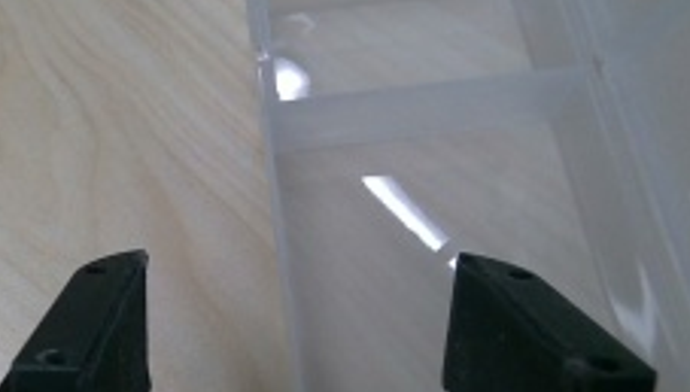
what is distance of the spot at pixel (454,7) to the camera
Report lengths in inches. 7.3 in
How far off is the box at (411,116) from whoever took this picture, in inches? 6.3 in
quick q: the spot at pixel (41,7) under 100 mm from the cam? no
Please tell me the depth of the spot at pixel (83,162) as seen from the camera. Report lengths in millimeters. 155 mm
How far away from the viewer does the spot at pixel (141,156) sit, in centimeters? 15.7 cm
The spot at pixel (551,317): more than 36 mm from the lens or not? yes
